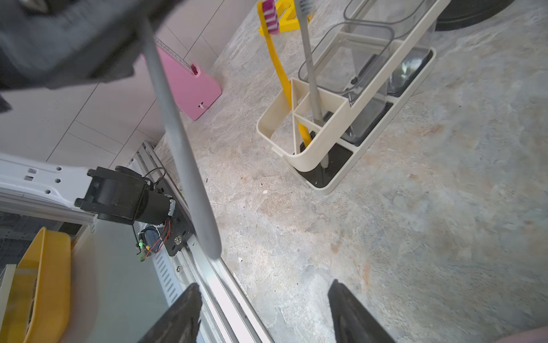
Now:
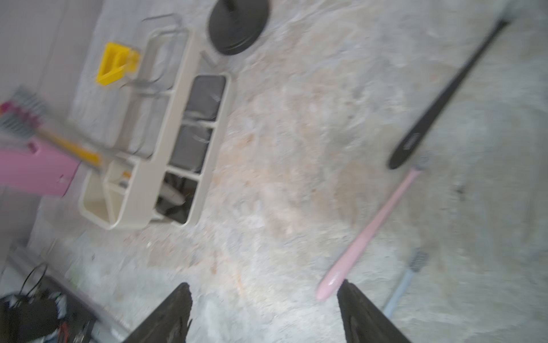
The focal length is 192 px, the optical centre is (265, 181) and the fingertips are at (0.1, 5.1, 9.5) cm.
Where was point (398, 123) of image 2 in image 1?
out of view
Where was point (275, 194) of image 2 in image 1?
[456, 204]
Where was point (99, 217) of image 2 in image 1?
[274, 143]
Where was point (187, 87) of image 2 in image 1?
[413, 44]
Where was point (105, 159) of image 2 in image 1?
[299, 90]
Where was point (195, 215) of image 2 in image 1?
[333, 185]
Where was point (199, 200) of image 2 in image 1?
[343, 172]
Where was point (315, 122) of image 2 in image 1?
out of view
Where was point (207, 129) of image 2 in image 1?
[386, 103]
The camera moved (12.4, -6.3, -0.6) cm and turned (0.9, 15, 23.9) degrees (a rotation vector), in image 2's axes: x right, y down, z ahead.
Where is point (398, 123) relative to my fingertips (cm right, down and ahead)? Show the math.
Same point in image 1: out of view, so can't triangulate
Depth ~ 21.5 cm
Right of the camera ~ 14.9 cm
Down from the camera ~ -6.1 cm
From the fingertips = (right, down, depth) - fingertips = (14.9, -6.1, 21.5) - (0.1, 5.1, 9.5) = (14.8, -11.2, 12.0) cm
Between the fingers? no
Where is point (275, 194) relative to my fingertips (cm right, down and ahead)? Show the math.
Same point in image 1: (456, 204)
Lens distortion: small
Without the rotation = (456, 204) rotated by (-0.9, -15, -23.9) degrees = (371, 147)
Disparity in x = 371 - 275 = 96 px
Pixels from centre = 371 - 265 = 106 px
Depth = (focal length * move right - pixels from centre * move ahead) / disparity = (192 * 12.4 - 106 * (-0.6)) / 96 = (2380.8 - (-63.6)) / 96 = 2444.4 / 96 = 25.5 cm
Right of the camera = (x - centre x) * depth / focal length = (275 - 265) * 25.5 / 192 = 1.3 cm
Down from the camera = (y - centre y) * depth / focal length = (194 - 181) * 25.5 / 192 = 1.7 cm
From the fingertips = (right, down, depth) - fingertips = (1.3, 1.7, 25.5) - (0.1, 5.1, 9.5) = (1.2, -3.4, 16.0) cm
Between the fingers? no
